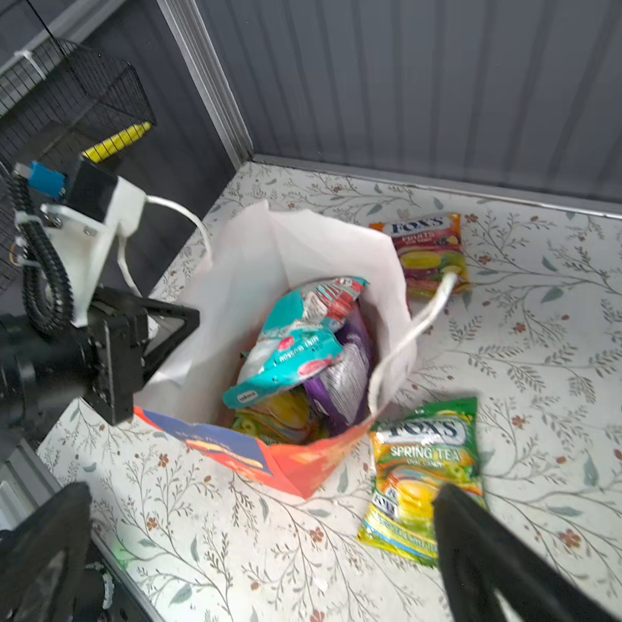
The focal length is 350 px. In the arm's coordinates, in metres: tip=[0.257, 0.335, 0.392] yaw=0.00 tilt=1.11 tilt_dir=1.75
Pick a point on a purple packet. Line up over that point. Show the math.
Purple packet: at (337, 390)
Where the gripper would land: (381, 556)
Error right in the picture ~ -0.003 m
Error up in the picture ~ 0.108 m
Picture right, in the arm's axes = (cos(yaw), sin(yaw)) = (cos(0.00), sin(0.00)) = (1.000, 0.000)
Picture up, in the arm's axes = (-sin(yaw), cos(yaw)) = (0.000, 1.000)
Move = error right * picture right + error up * picture up = -0.003 * (1.000, 0.000) + 0.108 * (0.000, 1.000) = (-0.003, 0.108) m
Target = tip + move = (0.257, 0.335) + (-0.003, 0.108) = (0.254, 0.443) m
Distance to move = sqrt((-0.003)**2 + 0.108**2) = 0.108 m
Lined up to begin with (within 0.02 m)? 0.108 >= 0.02, so no
